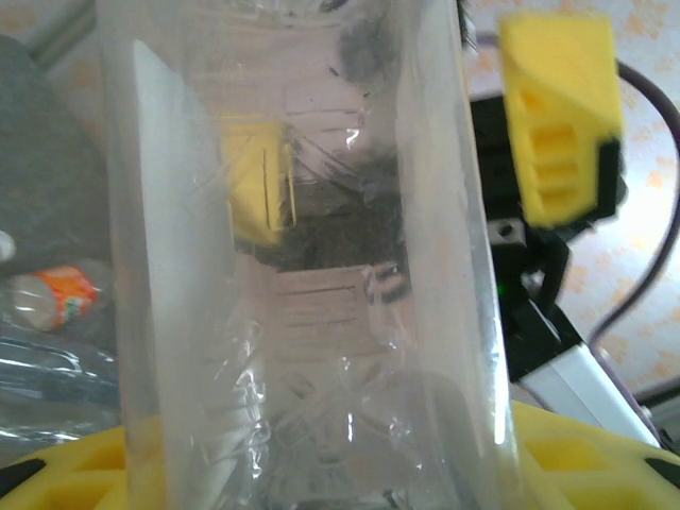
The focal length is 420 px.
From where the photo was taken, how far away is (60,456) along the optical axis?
0.067m

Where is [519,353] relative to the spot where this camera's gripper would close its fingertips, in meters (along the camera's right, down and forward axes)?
(0.118, 0.028, 0.176)

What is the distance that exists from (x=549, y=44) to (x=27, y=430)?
0.458 meters

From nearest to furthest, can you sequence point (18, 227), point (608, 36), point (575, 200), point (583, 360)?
1. point (608, 36)
2. point (575, 200)
3. point (583, 360)
4. point (18, 227)

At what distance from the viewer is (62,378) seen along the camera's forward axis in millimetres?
411

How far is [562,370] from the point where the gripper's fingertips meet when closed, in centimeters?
26.1

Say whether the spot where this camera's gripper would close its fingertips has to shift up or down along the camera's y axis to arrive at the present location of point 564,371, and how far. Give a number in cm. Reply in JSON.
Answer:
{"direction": "down", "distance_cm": 4.7}

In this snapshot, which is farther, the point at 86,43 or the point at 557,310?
the point at 86,43

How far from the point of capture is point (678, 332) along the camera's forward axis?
723mm

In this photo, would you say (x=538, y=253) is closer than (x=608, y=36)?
No

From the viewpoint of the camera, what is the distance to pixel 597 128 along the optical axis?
10.4cm

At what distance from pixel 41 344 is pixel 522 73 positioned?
47.8cm

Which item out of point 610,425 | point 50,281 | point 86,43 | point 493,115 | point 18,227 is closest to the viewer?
point 493,115

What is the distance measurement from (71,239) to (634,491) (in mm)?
596

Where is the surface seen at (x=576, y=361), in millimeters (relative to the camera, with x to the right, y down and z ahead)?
(170, 74, 291)

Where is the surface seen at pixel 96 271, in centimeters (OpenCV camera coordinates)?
(-25.6, 1.7, 44.5)

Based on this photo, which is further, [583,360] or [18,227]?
[18,227]

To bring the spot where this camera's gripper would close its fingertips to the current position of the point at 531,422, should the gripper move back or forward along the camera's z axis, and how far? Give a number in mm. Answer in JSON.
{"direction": "back", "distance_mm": 19}

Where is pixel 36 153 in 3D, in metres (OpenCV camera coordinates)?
(-0.393, -0.135, 0.545)

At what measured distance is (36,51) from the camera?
2.167 ft

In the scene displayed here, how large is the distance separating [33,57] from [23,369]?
537mm

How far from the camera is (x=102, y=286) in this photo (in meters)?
0.442

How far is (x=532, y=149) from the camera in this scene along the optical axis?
0.112m

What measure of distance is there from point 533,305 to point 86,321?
0.462 m

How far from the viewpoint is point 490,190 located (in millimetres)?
174

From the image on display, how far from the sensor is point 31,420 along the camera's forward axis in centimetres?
36.6
